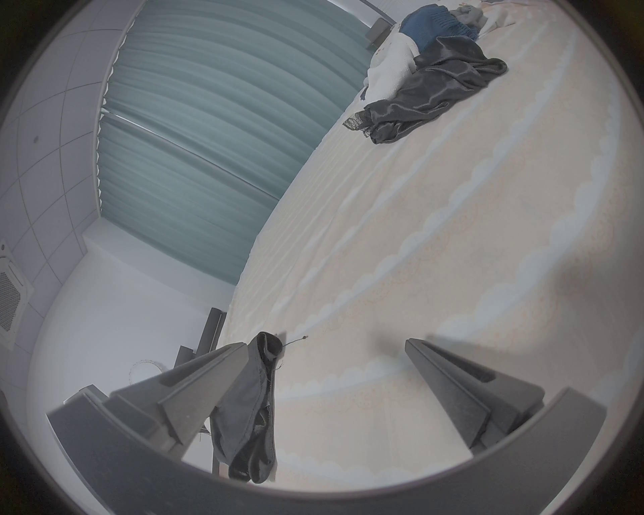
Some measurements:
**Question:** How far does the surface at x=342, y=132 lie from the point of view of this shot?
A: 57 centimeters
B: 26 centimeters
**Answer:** A

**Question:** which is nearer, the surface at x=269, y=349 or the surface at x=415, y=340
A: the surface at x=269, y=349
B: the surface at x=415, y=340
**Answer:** B

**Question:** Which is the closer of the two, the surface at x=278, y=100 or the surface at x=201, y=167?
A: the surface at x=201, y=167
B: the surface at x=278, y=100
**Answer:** B

